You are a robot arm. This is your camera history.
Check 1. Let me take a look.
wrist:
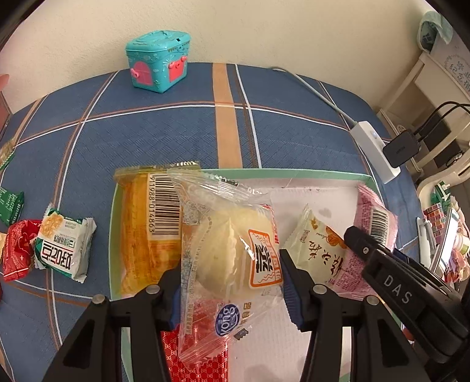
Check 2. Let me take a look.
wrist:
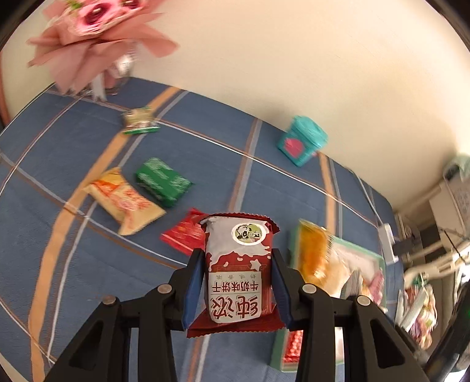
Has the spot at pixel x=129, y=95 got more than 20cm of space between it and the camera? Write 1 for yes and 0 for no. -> 1
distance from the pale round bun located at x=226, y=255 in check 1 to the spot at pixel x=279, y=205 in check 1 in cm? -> 11.7cm.
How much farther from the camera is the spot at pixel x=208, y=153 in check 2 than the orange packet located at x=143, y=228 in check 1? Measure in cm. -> 22.5cm.
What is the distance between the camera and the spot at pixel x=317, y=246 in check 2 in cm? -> 25.0cm.
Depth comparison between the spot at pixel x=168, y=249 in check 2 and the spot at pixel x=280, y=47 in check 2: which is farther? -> The spot at pixel x=280, y=47 in check 2.
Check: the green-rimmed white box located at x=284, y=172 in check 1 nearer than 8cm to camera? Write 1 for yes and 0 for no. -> 0
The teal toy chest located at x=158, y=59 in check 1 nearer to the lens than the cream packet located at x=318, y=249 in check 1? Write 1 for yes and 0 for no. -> 0
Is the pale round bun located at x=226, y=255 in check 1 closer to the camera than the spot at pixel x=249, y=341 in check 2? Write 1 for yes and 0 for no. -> 1
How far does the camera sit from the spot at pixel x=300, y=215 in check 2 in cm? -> 33.2cm.
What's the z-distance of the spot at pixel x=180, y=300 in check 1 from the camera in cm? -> 7.3cm.
